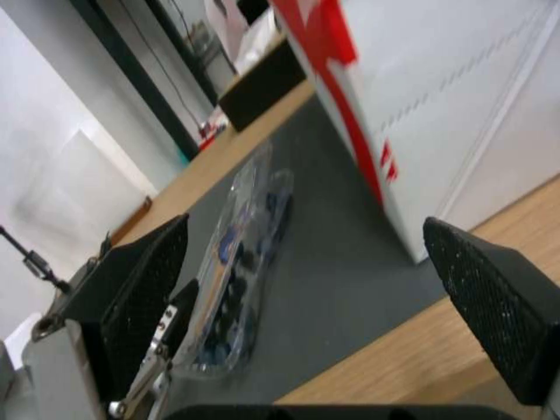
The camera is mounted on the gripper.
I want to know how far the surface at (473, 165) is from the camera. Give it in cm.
About 16.6 cm.
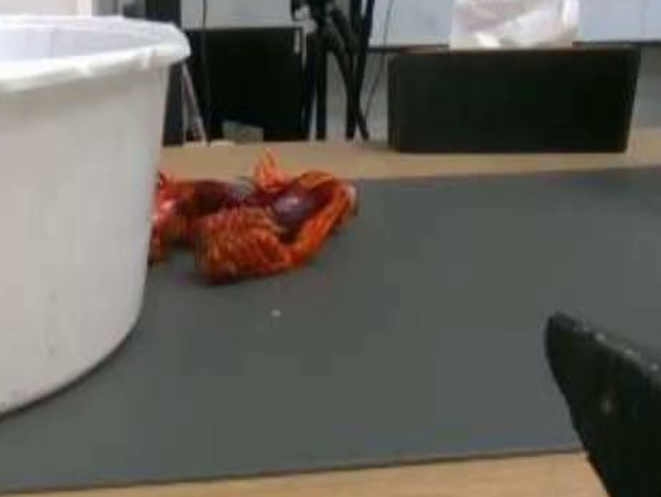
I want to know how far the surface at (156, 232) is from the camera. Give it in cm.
About 36.9 cm.
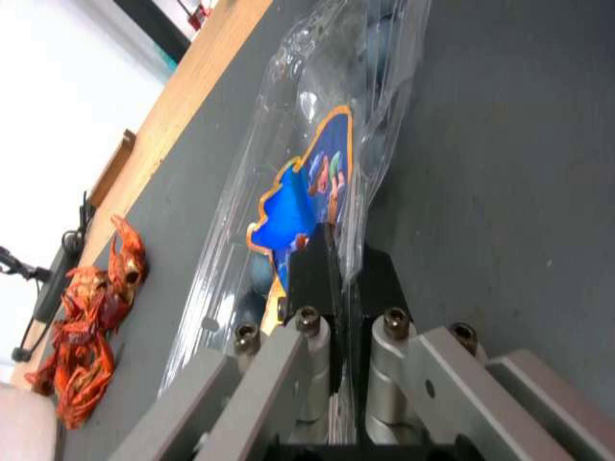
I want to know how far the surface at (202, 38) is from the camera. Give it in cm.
About 51.5 cm.
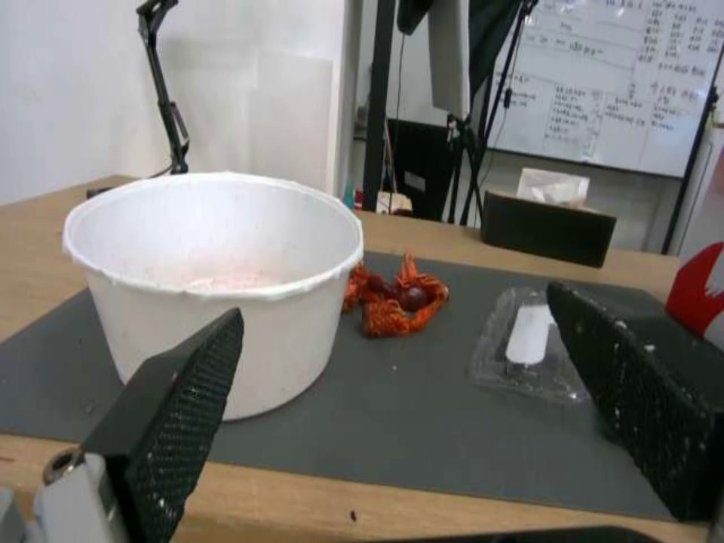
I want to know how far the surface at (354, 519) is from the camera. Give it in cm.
About 21.6 cm.
